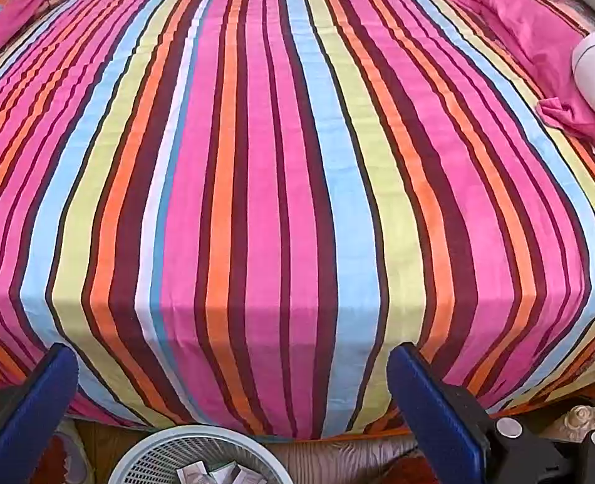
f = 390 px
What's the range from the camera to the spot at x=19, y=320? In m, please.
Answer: 0.273 m
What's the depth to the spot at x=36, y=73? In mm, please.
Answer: 465 mm
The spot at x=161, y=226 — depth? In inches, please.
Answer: 11.5 in
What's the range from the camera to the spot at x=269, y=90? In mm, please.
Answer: 401 mm
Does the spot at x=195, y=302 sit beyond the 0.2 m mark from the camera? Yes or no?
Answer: Yes
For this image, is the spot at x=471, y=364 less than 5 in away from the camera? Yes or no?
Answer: No
